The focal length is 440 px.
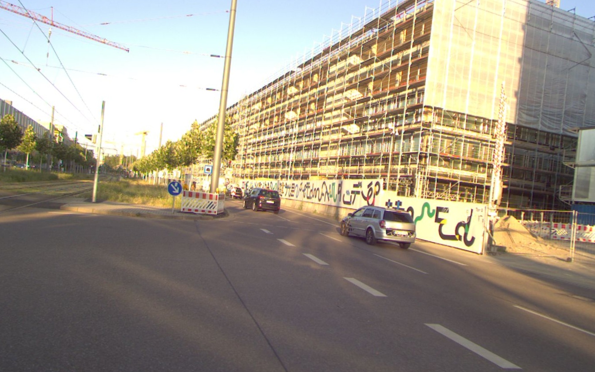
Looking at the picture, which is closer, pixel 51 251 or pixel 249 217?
pixel 51 251

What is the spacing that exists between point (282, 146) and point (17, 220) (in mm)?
59247

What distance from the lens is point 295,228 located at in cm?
2026

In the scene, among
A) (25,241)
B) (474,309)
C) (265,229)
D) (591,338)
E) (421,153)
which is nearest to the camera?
(591,338)

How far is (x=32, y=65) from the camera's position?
1944cm

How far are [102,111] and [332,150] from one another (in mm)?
40179

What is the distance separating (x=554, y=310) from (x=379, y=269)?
3.69m

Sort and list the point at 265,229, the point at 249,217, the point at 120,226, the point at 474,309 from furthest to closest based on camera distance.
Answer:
1. the point at 249,217
2. the point at 265,229
3. the point at 120,226
4. the point at 474,309

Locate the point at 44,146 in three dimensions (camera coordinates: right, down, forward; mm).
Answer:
(-33582, -5022, 57657)

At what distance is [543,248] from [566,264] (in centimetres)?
436

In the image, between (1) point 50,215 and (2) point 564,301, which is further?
(1) point 50,215

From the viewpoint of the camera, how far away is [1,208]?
13.5m

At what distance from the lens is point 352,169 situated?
2071 inches

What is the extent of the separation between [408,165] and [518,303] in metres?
33.5

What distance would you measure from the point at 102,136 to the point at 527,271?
18.3 m

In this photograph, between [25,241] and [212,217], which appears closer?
[25,241]

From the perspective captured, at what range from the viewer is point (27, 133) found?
48.4 m

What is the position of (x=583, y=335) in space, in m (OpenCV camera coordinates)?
(4.31, 2.17, 6.62)

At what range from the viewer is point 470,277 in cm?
1157

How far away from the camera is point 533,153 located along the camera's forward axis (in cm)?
4574

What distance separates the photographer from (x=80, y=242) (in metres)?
8.86

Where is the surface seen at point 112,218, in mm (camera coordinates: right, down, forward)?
(-6093, 1034, 14272)

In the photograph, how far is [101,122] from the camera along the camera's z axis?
1998 cm
